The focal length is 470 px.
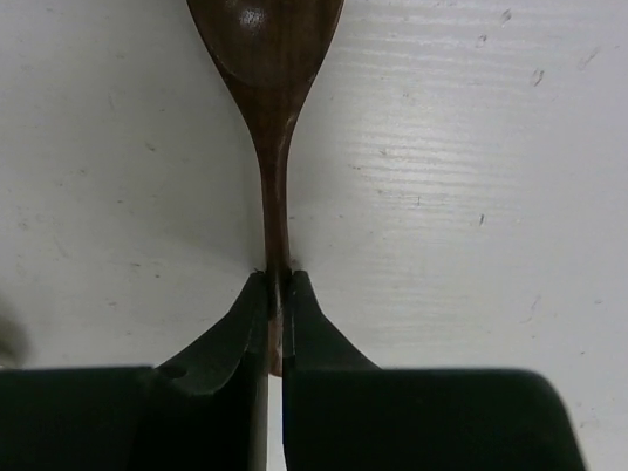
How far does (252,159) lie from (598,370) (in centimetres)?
17.5

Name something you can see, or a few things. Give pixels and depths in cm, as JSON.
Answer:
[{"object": "copper-brown spoon", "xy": [265, 20], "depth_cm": 9.8}]

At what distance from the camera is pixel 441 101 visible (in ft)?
0.40

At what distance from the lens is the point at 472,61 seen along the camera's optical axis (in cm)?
11.7

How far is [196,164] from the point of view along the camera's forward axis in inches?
5.07

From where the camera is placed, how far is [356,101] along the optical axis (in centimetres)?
12.1

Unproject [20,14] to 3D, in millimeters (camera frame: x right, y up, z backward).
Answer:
(-68, 51, -102)

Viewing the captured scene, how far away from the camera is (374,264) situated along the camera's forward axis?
0.510ft

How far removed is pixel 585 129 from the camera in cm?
13.1

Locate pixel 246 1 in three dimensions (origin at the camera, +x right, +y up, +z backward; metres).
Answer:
(-0.014, 0.049, -0.096)

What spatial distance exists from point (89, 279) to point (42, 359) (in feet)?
0.16

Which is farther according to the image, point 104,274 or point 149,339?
point 149,339

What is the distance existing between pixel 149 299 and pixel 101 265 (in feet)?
0.07

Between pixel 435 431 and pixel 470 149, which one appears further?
pixel 470 149

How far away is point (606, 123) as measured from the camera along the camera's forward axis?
0.13 metres

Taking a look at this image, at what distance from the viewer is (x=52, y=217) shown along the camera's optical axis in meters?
0.14

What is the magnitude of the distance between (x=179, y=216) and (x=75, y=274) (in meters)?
0.04

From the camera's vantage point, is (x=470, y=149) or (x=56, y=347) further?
(x=56, y=347)
